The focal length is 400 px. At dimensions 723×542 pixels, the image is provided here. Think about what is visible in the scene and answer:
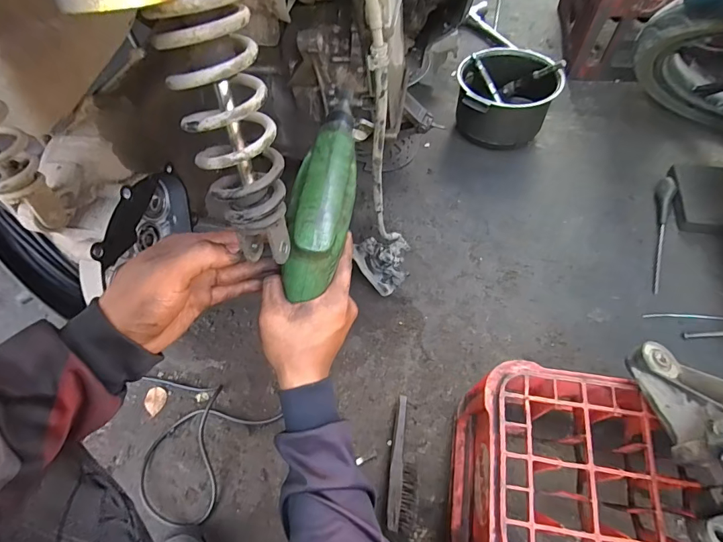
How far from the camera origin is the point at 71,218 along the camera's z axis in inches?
15.59

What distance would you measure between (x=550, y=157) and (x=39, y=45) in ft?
3.270

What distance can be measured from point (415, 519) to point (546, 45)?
1343 millimetres

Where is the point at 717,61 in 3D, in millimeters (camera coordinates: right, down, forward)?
(940, -554, 1067)

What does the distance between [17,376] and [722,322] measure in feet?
3.316

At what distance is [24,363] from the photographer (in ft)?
0.865

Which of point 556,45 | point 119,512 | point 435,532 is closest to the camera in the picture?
point 119,512

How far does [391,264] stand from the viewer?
789 mm

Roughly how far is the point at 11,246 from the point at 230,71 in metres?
0.563

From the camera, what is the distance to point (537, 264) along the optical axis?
2.797 ft

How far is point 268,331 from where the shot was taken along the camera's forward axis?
362mm

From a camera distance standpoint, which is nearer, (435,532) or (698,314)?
(435,532)

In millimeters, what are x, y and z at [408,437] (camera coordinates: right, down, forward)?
(81, 285, 693)

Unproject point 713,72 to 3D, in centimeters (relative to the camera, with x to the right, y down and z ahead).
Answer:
(94.9, -53.4, 108.8)

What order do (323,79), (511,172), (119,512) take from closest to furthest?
(119,512) < (323,79) < (511,172)

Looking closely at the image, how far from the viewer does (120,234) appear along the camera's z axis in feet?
1.334

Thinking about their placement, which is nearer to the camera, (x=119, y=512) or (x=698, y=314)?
(x=119, y=512)

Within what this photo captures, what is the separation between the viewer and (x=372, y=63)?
1.446 feet

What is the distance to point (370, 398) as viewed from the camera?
0.725 m

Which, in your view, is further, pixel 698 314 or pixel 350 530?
pixel 698 314

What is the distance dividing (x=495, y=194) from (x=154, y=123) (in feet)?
2.429

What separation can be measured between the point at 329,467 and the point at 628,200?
0.907 meters

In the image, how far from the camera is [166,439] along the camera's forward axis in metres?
0.709
